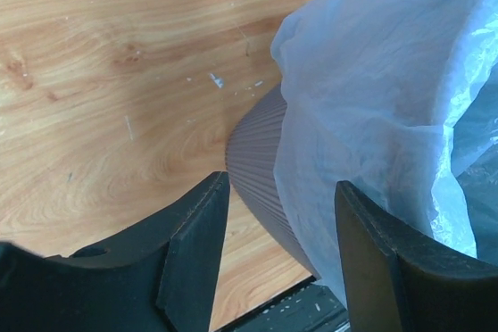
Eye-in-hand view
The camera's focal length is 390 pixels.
How far is the trash bag at (471, 46) in front of your fingers, counting only the direction they point?
~0.013 meters.

is the trash bag at (471, 46) more right than the gripper fingers
Write 1 for yes and 0 for no.
1

